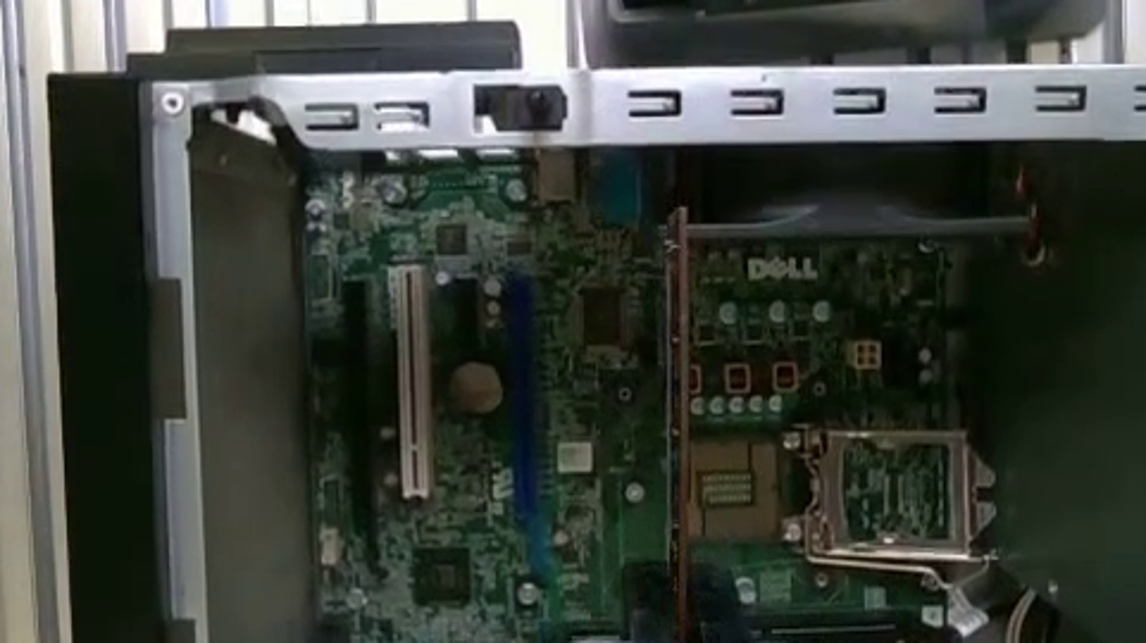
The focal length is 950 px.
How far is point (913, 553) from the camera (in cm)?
34.2
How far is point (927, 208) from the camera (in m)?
0.22
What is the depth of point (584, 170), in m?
0.35
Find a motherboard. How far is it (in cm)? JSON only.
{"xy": [496, 441], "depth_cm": 36.0}
